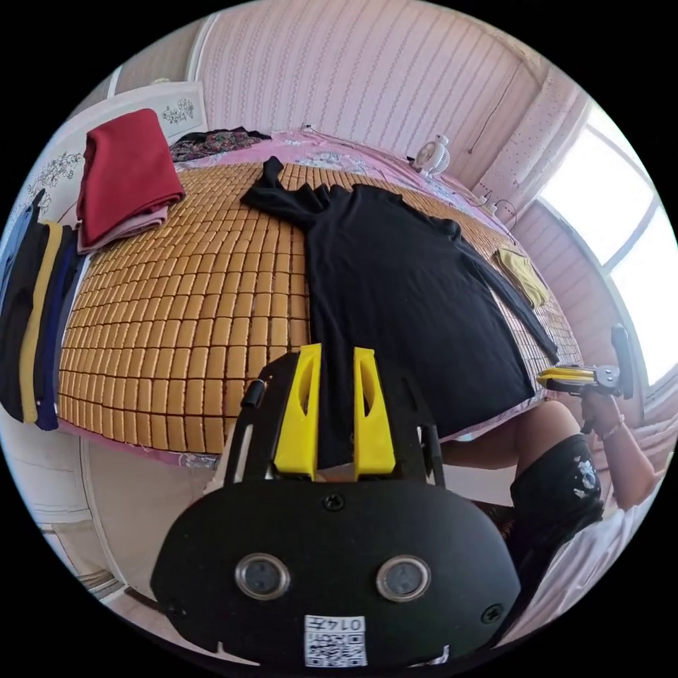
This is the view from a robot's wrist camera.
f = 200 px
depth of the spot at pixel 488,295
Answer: 0.524 m
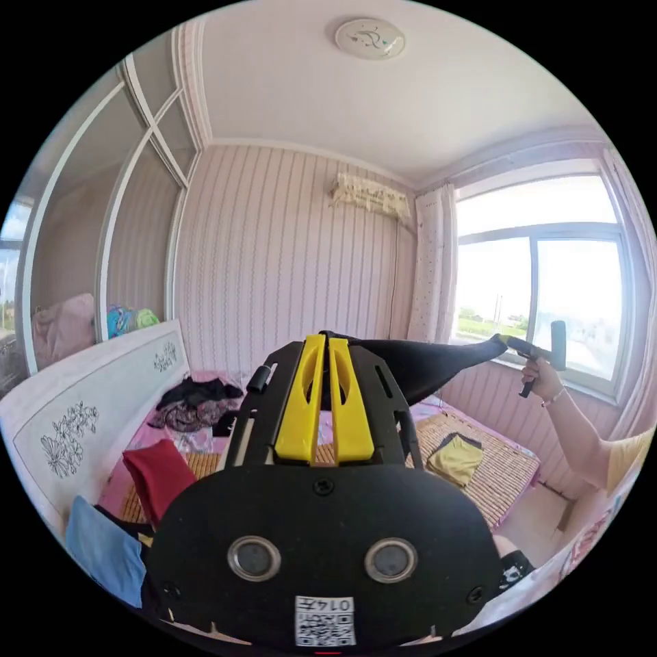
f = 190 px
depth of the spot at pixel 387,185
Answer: 2.518 m
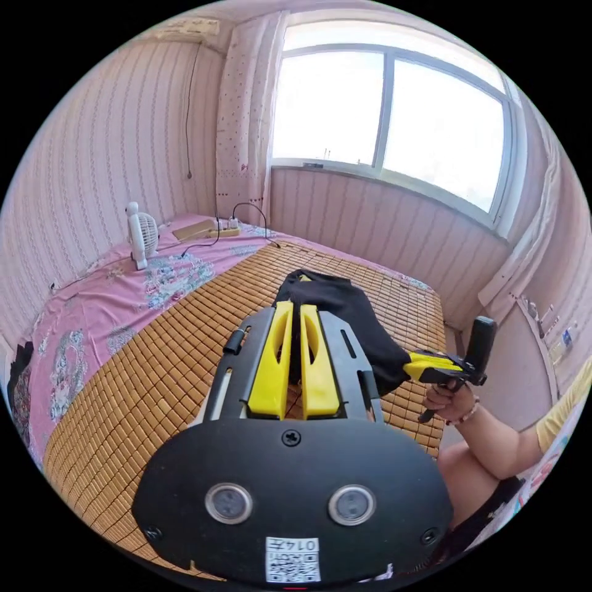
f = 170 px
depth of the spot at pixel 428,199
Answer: 0.982 m
